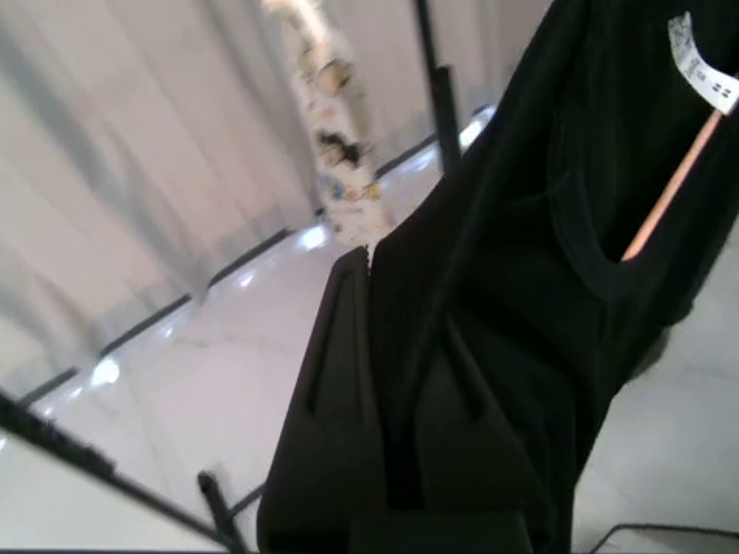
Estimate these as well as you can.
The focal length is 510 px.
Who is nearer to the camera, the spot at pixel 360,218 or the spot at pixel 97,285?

The spot at pixel 360,218

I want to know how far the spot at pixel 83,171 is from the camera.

Roughly 4.1 feet

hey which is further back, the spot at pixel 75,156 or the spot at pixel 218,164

The spot at pixel 218,164

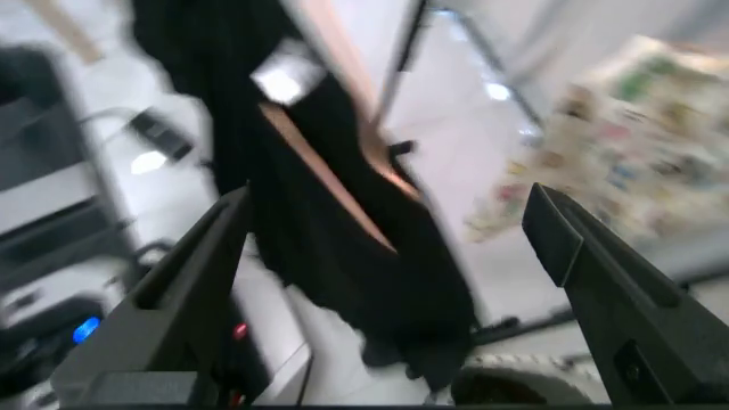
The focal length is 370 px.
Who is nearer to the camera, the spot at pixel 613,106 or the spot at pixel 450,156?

The spot at pixel 613,106

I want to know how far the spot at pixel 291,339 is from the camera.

Roughly 2.7 feet

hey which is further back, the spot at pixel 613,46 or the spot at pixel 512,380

The spot at pixel 613,46

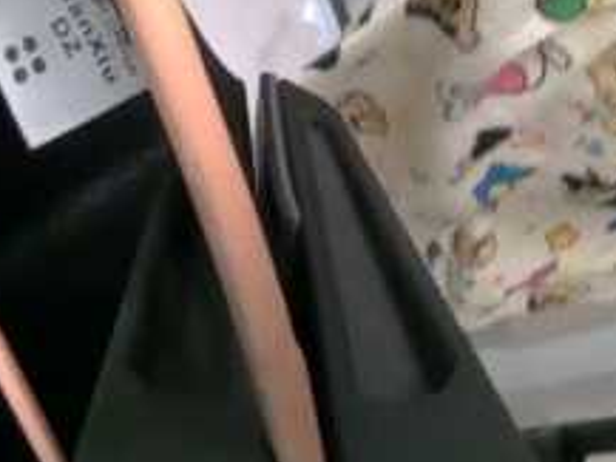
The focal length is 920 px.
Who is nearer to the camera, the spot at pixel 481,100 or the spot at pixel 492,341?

The spot at pixel 481,100

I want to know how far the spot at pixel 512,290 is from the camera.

Roughly 2.3 feet

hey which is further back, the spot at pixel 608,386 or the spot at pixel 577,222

The spot at pixel 608,386

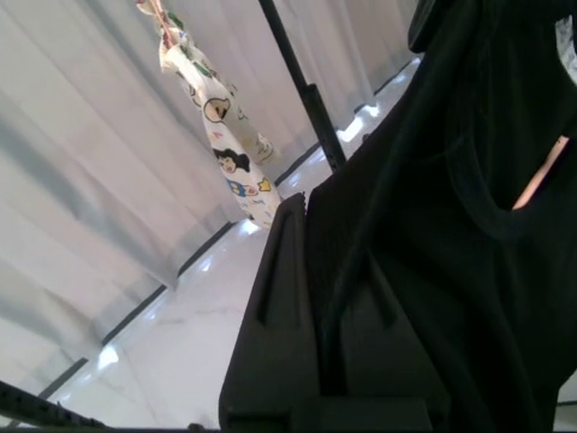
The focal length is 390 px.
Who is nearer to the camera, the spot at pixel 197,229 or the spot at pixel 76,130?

The spot at pixel 76,130

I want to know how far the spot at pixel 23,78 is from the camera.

Roughly 3.6 feet

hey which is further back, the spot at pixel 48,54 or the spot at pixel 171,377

The spot at pixel 171,377

